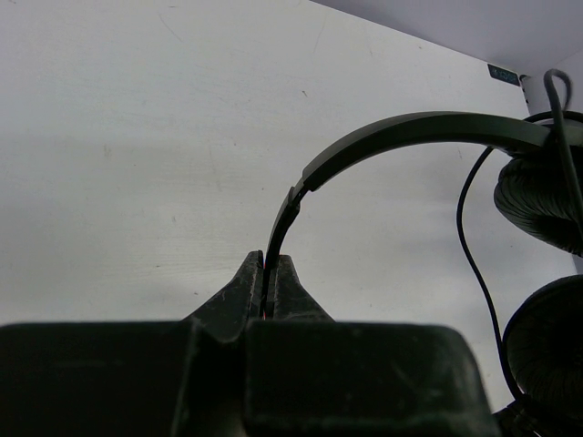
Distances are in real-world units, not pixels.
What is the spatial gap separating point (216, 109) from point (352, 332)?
1.419 feet

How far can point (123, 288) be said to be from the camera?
0.34 meters

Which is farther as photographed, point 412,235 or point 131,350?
point 412,235

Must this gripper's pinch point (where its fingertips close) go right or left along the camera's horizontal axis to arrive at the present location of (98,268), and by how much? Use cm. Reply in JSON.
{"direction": "left", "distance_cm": 17.0}

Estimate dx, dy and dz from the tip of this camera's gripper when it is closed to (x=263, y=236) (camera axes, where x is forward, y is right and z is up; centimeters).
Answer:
(27.0, -1.9, 0.0)

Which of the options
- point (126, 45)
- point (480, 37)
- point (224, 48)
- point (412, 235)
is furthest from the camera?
point (480, 37)

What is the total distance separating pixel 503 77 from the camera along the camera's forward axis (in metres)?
0.77

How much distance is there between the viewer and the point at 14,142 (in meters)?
0.33

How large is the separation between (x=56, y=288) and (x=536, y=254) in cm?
75.8

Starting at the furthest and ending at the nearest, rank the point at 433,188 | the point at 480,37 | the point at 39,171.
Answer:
the point at 480,37 > the point at 433,188 > the point at 39,171

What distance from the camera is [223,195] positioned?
40.9 cm

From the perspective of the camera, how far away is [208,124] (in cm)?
42.2

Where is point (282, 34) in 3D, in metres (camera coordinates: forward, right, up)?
(0.509, -0.003, 0.269)

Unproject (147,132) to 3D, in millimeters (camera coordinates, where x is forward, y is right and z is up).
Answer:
(386, -149, 97)

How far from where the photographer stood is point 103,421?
0.097ft

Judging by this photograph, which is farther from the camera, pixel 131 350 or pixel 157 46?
pixel 157 46

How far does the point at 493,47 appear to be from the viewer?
720 millimetres

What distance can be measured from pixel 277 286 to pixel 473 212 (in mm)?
598

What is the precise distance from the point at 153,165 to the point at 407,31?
538mm

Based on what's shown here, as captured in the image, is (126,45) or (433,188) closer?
(126,45)

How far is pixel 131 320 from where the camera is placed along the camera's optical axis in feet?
1.11

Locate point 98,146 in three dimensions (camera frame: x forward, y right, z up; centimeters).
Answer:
(36.1, -18.9, 7.7)

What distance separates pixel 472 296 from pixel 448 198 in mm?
161

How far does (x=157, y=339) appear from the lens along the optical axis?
34 mm

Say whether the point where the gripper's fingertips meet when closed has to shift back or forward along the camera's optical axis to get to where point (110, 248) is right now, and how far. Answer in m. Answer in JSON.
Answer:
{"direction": "forward", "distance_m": 0.194}

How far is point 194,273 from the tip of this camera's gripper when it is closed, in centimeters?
24.4

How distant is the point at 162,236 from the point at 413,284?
1.132 feet
